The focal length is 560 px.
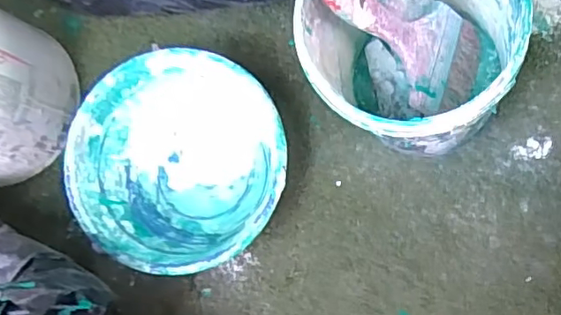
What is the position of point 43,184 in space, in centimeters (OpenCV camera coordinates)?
(-24.3, 3.3, 68.1)

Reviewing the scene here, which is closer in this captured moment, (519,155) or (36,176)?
(519,155)

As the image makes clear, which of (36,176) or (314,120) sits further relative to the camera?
(36,176)

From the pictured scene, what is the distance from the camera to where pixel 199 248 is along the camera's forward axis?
562 mm

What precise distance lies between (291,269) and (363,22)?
9.90 inches

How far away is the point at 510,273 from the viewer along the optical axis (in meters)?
0.485

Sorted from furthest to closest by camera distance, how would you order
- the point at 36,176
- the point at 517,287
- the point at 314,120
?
the point at 36,176, the point at 314,120, the point at 517,287

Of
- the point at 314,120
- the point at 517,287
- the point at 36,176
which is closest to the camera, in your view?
the point at 517,287

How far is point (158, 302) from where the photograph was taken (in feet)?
1.947

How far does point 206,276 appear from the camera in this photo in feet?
1.904

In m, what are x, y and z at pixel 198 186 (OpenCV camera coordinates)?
(-0.077, 0.031, 0.604)

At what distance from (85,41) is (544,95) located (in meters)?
0.483

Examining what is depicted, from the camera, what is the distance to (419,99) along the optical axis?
479 millimetres

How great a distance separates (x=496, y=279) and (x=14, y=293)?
383mm

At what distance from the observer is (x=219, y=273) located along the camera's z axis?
22.72 inches

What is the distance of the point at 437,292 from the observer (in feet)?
1.656

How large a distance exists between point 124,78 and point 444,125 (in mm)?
324

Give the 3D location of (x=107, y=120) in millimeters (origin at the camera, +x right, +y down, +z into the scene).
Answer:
(-156, -32, 593)

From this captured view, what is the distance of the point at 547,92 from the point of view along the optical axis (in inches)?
19.90

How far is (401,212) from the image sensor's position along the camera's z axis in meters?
0.529

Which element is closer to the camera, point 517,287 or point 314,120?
point 517,287

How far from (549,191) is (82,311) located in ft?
1.373

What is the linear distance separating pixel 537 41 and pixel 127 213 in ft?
1.416
